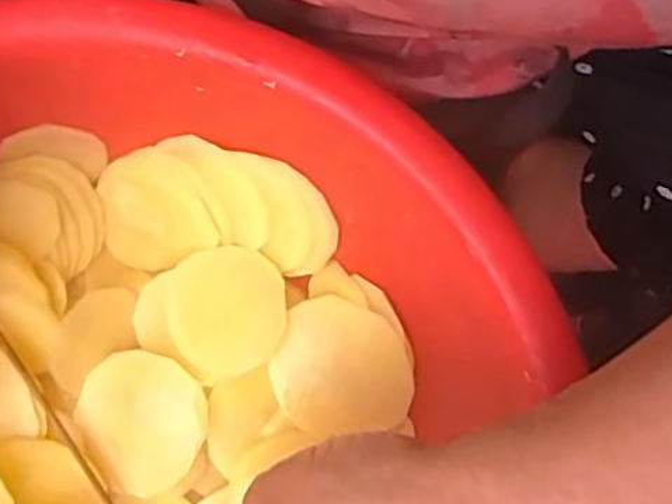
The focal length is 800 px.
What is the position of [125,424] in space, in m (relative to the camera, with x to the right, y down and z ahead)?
(-0.095, 0.077, 0.363)

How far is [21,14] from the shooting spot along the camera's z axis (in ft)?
0.947

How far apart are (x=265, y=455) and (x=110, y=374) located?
0.080 metres

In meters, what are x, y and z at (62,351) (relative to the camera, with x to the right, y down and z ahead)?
(-0.125, 0.045, 0.359)

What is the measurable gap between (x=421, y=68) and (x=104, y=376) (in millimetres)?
198

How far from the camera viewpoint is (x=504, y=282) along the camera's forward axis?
30.1 centimetres

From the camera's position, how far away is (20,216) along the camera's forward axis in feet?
1.148

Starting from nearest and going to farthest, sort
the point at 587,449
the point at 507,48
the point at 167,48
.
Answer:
the point at 587,449 < the point at 167,48 < the point at 507,48

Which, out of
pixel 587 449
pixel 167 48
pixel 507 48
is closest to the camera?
pixel 587 449

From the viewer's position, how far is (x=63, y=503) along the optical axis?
34.6 centimetres

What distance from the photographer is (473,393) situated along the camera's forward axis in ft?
1.097

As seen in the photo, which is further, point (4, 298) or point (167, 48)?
point (4, 298)

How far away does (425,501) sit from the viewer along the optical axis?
23.1cm

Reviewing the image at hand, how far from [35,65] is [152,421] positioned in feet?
0.545

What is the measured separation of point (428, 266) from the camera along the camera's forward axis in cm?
33.2

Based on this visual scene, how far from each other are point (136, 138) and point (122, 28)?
0.215 feet

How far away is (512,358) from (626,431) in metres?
0.101

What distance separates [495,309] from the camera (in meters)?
0.310

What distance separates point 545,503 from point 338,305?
0.545ft

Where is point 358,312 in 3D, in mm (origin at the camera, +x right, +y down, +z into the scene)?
(9, 26, 363)

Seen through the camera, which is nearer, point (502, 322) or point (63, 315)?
point (502, 322)

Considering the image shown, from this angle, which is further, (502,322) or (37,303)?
(37,303)

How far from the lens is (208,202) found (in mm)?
364
